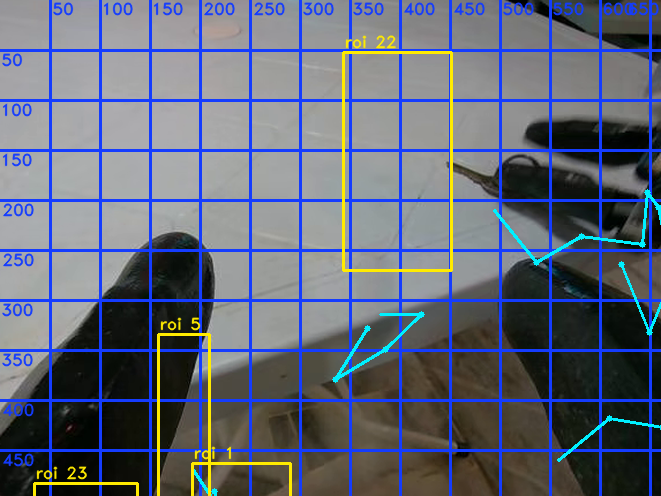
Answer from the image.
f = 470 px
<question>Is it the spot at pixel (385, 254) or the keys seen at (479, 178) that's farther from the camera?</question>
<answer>The keys seen at (479, 178) is the farther one.</answer>
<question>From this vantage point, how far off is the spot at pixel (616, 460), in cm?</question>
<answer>Estimated at 6.6 cm.</answer>
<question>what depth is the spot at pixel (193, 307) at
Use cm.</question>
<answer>Depth: 8.8 cm.</answer>
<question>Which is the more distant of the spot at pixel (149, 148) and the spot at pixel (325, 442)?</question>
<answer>That's the spot at pixel (325, 442).</answer>
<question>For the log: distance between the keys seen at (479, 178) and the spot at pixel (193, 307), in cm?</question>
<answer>Straight line: 24.8 cm.</answer>
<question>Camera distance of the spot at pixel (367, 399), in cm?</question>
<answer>Looks like 94.4 cm.</answer>
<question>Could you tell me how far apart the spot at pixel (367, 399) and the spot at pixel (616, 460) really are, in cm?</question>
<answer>It comes to 92.1 cm.</answer>
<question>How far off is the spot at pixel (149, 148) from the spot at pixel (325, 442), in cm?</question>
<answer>About 72.5 cm.</answer>
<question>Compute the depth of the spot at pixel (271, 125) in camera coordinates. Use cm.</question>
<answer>Looks like 34.2 cm.</answer>
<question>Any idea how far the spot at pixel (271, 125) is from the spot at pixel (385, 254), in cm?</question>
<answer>~15.3 cm</answer>
